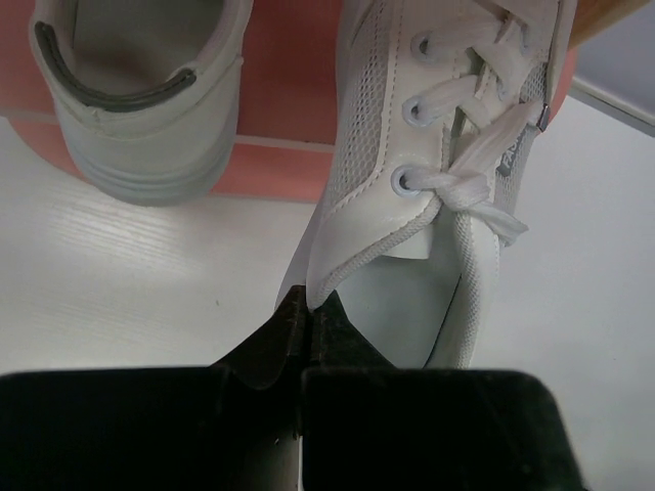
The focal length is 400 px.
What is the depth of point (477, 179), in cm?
10.8
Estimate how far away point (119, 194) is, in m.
0.17
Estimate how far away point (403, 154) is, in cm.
11.2
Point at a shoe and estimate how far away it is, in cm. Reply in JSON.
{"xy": [446, 84], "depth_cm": 11.2}
